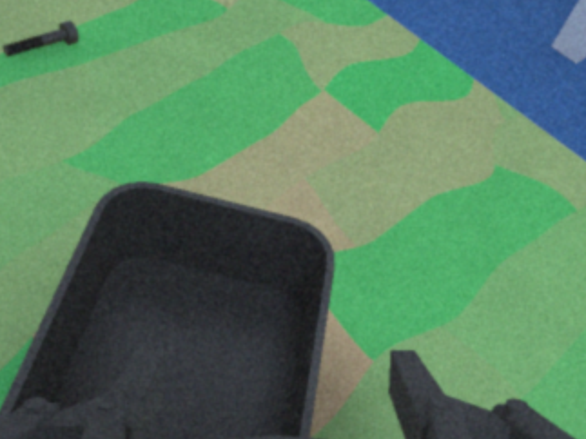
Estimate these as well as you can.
From the viewpoint of this photo, the bolt at (44,39) is 33 cm away.
The distance from the camera to the surface at (28,8) exceeds that to the tray at (193,307) by 10 cm.
From the camera's viewpoint, the closer of the surface at (345,104) and the surface at (325,4) is the surface at (345,104).
The distance of the bolt at (44,39) from the tray at (193,307) is about 17 cm.
Measured in 3D, the distance from the surface at (17,292) to the surface at (28,8) is 18 cm.
In this image, the depth of the surface at (17,292) is roughly 25 cm.
